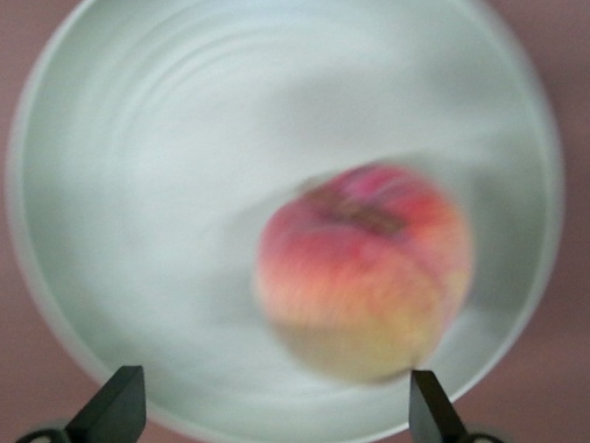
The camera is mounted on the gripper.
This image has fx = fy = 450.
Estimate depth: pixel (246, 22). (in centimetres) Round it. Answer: about 19 centimetres
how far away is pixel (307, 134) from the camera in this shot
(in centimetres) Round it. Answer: about 20 centimetres
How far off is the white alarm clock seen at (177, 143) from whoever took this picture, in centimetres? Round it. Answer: I can't spot any white alarm clock.
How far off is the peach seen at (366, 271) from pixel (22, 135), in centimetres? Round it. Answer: about 15 centimetres
